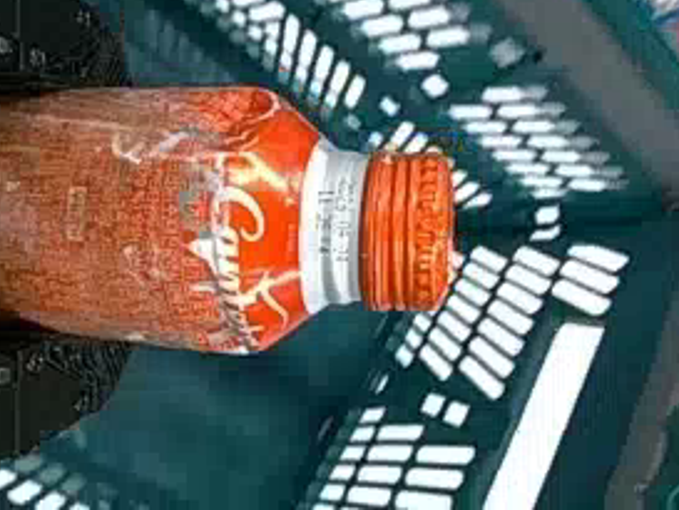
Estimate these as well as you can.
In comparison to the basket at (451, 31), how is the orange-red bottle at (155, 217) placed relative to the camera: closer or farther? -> Closer.
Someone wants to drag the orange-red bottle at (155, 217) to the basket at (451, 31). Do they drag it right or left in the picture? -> Right.
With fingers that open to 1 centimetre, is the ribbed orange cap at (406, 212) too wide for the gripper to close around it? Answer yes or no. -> Yes.
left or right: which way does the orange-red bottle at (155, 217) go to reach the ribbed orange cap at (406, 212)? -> Right.
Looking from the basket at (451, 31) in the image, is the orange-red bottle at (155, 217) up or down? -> Down.
